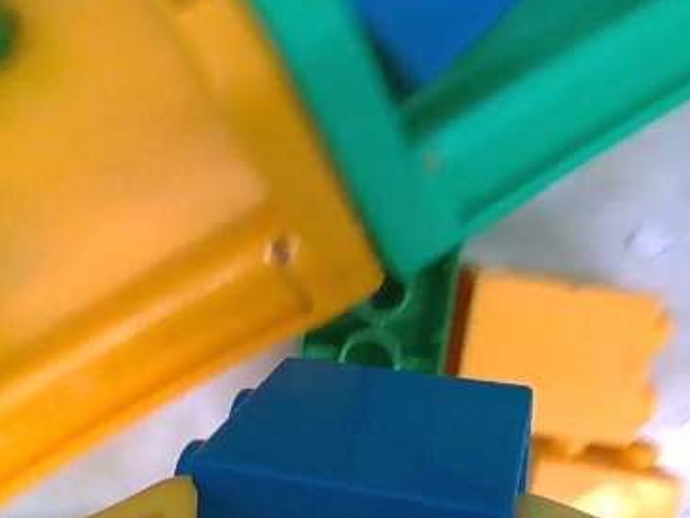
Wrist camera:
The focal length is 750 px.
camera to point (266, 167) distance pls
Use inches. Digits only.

4.3

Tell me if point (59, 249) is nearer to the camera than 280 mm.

Yes.

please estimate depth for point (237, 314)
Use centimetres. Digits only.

14.0

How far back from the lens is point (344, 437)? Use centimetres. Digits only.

9.1

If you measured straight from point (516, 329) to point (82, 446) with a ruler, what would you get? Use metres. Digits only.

0.089

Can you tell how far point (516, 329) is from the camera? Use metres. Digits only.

0.149

